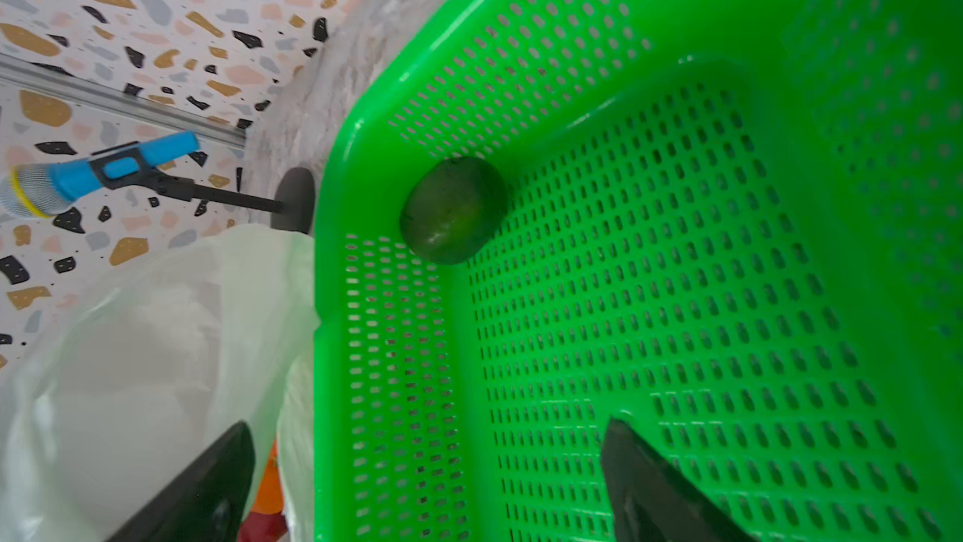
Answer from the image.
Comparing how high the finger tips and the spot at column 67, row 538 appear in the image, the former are higher.
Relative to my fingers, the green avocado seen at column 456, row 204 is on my right.
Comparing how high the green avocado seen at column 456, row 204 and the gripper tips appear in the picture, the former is higher.
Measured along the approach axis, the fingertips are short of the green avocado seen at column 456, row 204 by 14.5cm.
